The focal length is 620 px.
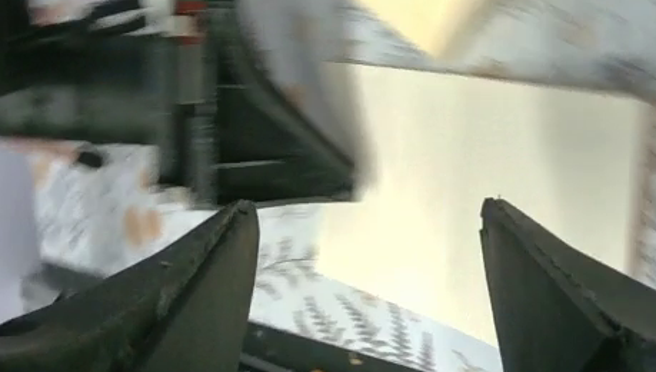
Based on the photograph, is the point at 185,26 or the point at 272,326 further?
the point at 272,326

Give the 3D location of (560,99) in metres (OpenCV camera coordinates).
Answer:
(0.099, -0.037, 0.254)

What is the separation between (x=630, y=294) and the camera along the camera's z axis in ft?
0.281

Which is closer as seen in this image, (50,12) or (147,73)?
(147,73)

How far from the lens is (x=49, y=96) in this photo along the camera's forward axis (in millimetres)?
289

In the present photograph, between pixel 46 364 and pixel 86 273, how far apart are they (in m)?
0.673

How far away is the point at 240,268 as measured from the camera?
0.435ft

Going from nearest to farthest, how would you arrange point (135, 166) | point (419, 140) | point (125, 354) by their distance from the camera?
point (125, 354) < point (419, 140) < point (135, 166)

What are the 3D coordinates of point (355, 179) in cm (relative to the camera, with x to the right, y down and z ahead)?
(1.5, -0.4, 32.8)

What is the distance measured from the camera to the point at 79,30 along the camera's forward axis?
296mm

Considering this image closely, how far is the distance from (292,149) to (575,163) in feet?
0.443

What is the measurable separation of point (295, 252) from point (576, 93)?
0.711 feet

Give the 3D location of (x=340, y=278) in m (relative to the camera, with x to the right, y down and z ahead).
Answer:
(0.008, 0.055, 0.378)

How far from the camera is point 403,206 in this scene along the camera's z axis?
0.330 m

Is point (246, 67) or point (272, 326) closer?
point (246, 67)

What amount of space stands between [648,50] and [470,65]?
0.267 feet

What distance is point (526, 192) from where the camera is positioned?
274 mm

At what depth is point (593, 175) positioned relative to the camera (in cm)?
24.9

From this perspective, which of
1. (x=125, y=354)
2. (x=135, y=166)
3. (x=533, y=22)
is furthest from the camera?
(x=135, y=166)

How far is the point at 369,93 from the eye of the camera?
1.099 ft

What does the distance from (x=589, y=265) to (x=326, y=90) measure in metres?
0.274

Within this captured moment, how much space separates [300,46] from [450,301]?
0.562 ft

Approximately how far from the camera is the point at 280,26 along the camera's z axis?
1.247ft
